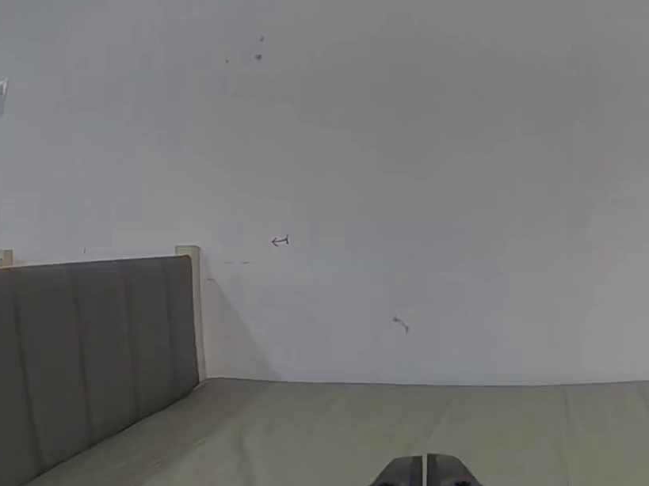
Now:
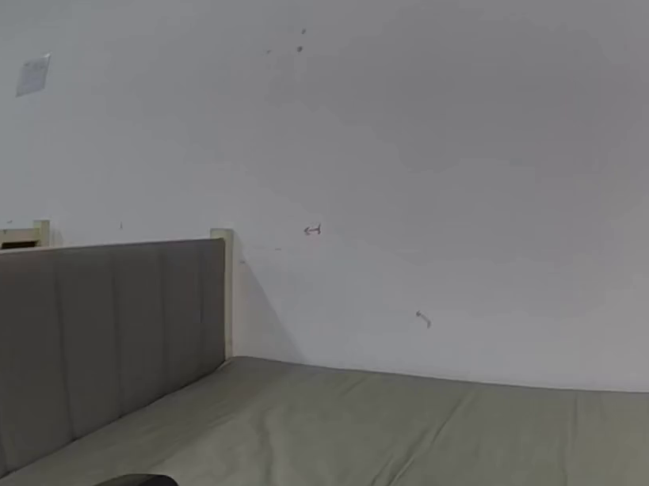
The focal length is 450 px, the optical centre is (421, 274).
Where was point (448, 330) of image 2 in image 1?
[428, 334]
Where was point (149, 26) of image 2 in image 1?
[105, 45]
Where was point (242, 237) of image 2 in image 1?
[209, 253]
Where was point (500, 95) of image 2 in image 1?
[463, 91]
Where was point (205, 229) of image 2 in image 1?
[170, 247]
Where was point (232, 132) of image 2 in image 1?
[193, 146]
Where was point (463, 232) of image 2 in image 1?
[436, 232]
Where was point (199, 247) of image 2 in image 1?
[164, 265]
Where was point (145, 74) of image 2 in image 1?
[103, 94]
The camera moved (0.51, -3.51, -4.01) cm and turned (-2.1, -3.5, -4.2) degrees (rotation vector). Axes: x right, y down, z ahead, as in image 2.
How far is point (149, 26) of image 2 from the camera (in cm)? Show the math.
Same point in image 1: (105, 45)
Lens distortion: too large to triangulate
Depth by eye ≈ 126.2 cm
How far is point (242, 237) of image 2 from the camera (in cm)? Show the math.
Same point in image 1: (209, 253)
Lens distortion: too large to triangulate
Depth by eye ≈ 128.8 cm
